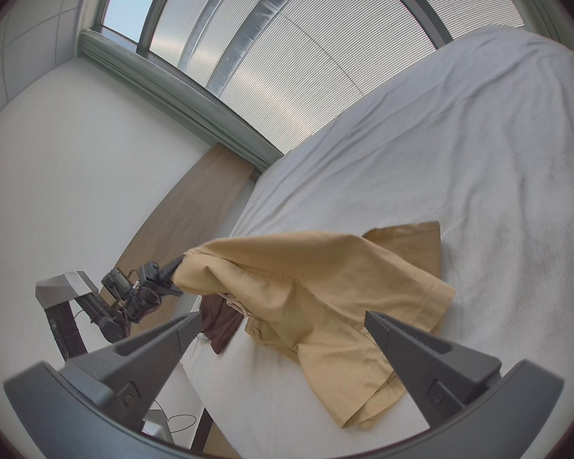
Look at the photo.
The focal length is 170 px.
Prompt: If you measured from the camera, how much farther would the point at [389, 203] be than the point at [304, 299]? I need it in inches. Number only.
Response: 1.6

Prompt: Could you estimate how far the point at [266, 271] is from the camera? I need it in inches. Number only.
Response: 11.1

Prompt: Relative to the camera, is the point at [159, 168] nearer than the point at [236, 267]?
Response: no

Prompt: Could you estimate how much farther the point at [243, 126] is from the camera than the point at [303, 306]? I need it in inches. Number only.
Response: 36.0

